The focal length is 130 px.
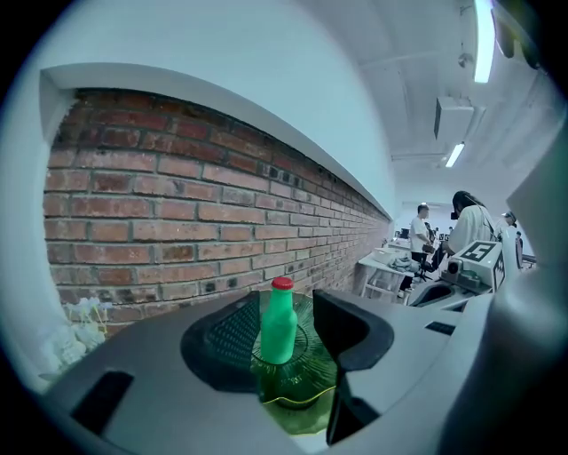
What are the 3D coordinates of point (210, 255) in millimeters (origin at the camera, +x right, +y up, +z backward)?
(-229, -90, -375)

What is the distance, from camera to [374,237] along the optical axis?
6.590 feet

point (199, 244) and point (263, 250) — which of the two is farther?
point (263, 250)

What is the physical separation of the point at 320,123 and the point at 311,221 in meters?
0.468

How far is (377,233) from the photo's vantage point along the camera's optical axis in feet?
7.239

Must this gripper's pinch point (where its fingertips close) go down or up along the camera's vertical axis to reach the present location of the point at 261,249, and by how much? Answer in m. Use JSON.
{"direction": "down", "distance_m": 0.035}

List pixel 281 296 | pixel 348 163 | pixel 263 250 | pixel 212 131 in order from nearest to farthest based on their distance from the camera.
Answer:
pixel 281 296 → pixel 212 131 → pixel 263 250 → pixel 348 163

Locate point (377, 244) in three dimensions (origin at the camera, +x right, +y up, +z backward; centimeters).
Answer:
(185.1, -37.3, -236.9)

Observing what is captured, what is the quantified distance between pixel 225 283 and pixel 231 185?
32.9cm

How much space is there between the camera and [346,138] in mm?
619

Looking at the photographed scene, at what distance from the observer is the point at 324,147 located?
18.64 inches

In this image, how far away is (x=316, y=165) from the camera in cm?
68.6

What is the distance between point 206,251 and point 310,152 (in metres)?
0.534

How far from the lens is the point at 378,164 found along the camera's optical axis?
126.7cm

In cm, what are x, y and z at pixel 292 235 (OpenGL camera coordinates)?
(3.3, -4.5, -61.7)

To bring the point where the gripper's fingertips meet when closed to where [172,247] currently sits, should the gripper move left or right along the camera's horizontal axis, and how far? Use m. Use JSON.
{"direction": "left", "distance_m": 0.313}

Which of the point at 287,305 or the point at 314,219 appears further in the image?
the point at 314,219

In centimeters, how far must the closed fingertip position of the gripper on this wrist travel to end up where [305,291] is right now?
73.7

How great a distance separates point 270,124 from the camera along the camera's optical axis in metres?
0.352

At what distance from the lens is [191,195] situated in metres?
0.321

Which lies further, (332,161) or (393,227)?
(393,227)

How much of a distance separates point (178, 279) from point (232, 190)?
0.315m

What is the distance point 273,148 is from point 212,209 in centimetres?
32.8

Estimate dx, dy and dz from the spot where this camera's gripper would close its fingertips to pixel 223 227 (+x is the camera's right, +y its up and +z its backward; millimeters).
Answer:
(-202, 48, -286)

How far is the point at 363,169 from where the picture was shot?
0.845 meters

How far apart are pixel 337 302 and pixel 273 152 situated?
0.542m

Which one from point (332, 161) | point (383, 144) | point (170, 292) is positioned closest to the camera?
point (170, 292)
